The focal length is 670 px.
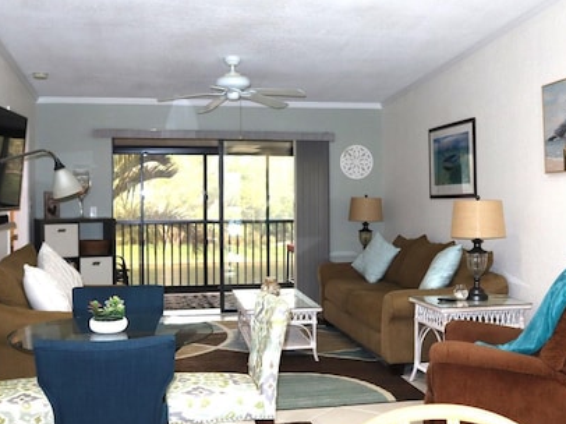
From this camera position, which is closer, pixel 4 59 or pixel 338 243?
pixel 4 59

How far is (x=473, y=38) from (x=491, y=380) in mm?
2837

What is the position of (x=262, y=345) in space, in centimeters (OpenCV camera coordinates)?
(-9, 60, 305)

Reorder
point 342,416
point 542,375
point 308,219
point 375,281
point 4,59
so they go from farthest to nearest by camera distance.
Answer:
point 308,219, point 375,281, point 4,59, point 342,416, point 542,375

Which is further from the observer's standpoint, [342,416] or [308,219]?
[308,219]

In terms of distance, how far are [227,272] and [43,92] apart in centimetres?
325

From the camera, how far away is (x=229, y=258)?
8846mm

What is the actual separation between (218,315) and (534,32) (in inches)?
186

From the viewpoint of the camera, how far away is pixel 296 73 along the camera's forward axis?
6.31 metres

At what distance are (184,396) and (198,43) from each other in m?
3.15

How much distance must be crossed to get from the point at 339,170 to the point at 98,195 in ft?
9.27

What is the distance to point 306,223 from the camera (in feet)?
26.1

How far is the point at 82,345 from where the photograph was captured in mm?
2188

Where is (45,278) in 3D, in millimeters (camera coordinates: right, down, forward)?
(-1487, 413, 4217)

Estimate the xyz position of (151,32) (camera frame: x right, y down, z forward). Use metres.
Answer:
(-0.96, -1.31, 4.87)

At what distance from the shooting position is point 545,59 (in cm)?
437

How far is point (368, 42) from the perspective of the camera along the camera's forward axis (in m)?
5.16

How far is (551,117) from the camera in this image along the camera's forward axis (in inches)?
169

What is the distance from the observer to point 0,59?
17.3 ft

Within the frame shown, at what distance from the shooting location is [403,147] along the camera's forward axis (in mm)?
7308

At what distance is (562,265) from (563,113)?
97 centimetres

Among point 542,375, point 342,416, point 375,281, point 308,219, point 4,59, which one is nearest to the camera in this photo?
point 542,375

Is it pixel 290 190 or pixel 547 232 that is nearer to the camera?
pixel 547 232
